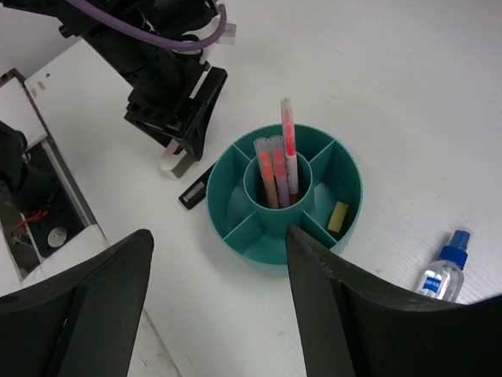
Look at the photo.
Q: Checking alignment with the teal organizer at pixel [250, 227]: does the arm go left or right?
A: Right
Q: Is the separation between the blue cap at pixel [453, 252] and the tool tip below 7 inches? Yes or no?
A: No
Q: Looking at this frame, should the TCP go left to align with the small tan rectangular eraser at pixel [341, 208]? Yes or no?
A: No
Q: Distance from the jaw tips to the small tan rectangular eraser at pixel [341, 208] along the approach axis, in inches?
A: 5.0 inches
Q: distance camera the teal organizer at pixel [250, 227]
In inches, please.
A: 13.1 inches
